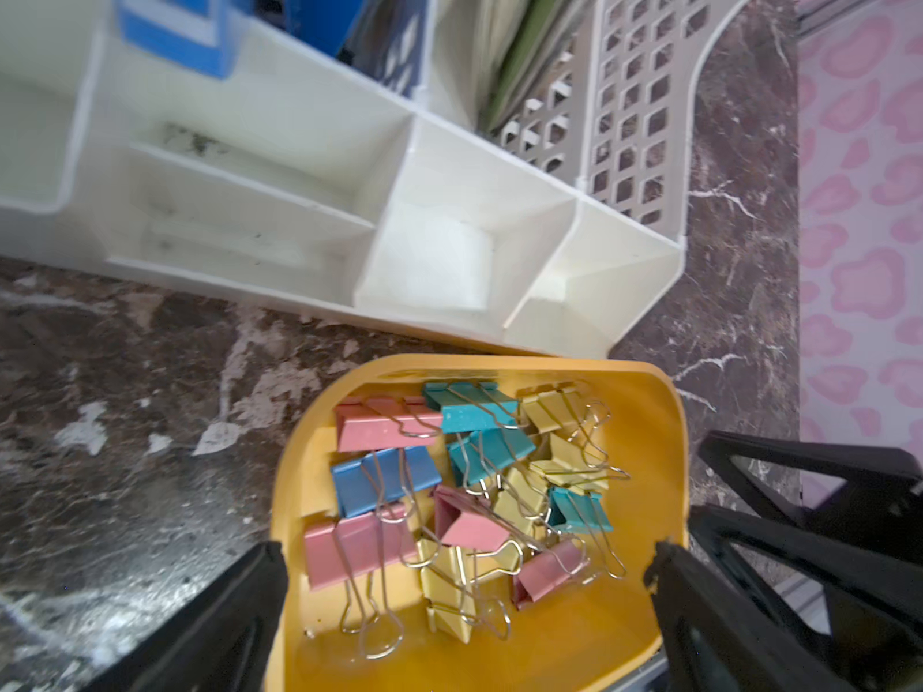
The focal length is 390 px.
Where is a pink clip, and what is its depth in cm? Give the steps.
Position in the image: (378, 421)
Endpoints: (336, 425), (442, 418)
Apparent span = sqrt((442 - 336)**2 + (425 - 418)**2) = 106 px
Physical span ~ 5.3 cm
Depth = focal length * physical span / apparent span = 390 * 5.3 / 106 = 19.5 cm
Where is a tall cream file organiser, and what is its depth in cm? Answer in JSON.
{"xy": [101, 185], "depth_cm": 10.4}
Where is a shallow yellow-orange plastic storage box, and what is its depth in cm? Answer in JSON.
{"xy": [585, 635], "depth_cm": 23.5}
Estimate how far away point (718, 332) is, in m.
0.401
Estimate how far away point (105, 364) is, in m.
0.157
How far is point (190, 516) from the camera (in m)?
0.170
